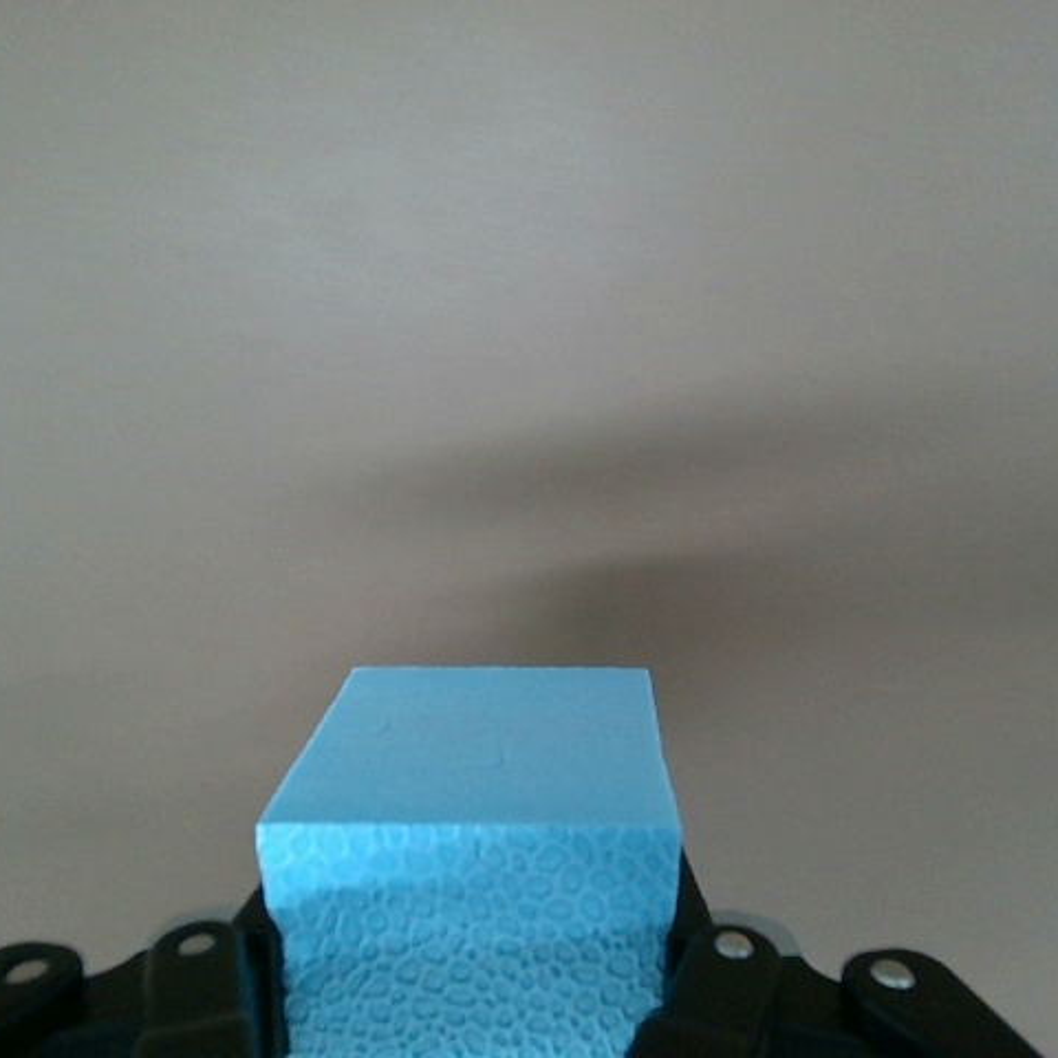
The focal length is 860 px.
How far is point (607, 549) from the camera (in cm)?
35.7
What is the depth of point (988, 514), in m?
0.355
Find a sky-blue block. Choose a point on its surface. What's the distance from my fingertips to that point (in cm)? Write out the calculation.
Where the fingertips would meet: at (488, 861), depth ≈ 16.4 cm
Sky-blue block: at (470, 838), depth ≈ 11.5 cm
Forward = object depth − fingertip depth = 11.5 − 16.4 = -4.9 cm
Right of the fingertips ≈ 0.1 cm
Down from the fingertips ≈ -2.2 cm
Distance = √(forward² + right² + down²) = √((-4.9)² + 0.1² + (-2.2)²) = 5.4 cm
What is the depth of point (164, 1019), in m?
0.093
